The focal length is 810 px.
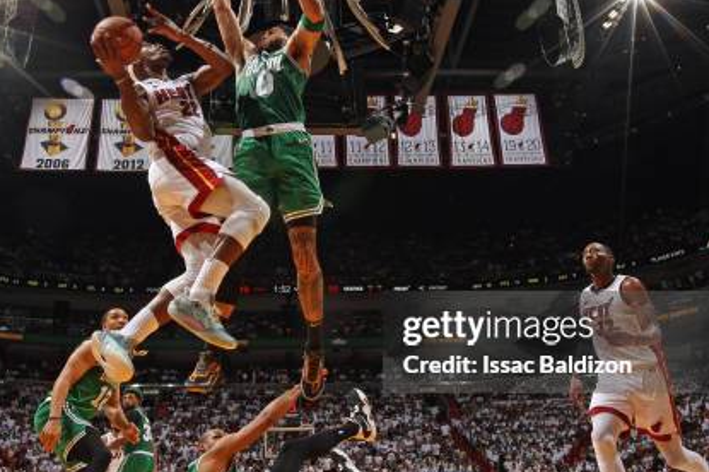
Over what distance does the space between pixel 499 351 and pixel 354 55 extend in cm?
1898

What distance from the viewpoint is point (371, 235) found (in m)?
34.7

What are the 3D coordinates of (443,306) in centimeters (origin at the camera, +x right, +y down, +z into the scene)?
(322, 259, 3007)

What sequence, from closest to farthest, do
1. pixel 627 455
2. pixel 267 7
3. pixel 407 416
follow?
pixel 267 7
pixel 627 455
pixel 407 416

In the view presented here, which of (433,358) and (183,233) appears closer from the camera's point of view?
(183,233)

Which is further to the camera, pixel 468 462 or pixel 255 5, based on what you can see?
pixel 468 462

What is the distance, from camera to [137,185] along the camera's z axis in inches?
1245

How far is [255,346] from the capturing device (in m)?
31.4

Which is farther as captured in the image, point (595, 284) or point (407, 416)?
point (407, 416)

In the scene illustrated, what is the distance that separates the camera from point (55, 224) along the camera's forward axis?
3336 cm

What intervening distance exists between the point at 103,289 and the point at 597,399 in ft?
91.5

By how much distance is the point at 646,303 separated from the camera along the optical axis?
583cm

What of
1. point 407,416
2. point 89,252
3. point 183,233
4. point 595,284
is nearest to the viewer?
point 183,233

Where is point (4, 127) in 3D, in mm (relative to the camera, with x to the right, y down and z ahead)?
(-11300, -3504, 25340)

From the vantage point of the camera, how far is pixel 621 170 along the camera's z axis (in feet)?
103

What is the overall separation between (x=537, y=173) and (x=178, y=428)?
1651 centimetres

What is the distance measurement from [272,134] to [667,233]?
90.9 ft

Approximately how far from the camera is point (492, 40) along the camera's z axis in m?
22.3

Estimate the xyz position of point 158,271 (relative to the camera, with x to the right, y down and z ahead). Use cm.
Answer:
(-794, 142, 3226)

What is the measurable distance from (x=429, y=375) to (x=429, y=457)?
15.9 ft

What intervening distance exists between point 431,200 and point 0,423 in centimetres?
1830

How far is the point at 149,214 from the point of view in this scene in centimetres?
3340

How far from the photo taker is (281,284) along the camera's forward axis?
31.7 m
